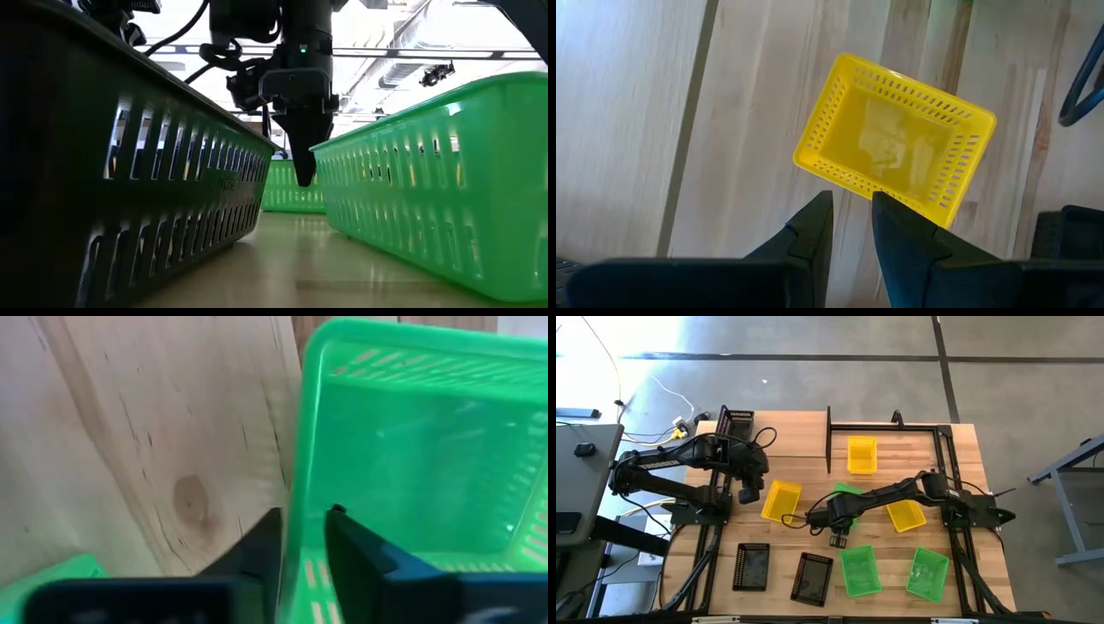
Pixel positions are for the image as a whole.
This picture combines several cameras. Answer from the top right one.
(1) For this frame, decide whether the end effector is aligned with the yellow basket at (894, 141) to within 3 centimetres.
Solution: no
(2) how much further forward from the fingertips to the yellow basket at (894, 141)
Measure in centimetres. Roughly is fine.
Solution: about 19 centimetres
